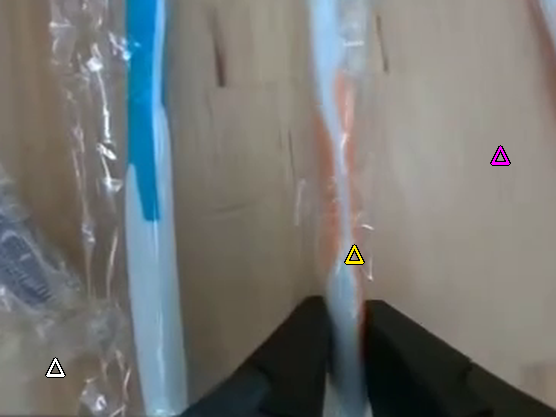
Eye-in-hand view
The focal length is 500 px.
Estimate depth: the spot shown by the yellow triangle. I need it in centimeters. 9.7cm
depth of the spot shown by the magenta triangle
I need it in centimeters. 10.2cm
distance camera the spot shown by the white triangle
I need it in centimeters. 9.7cm
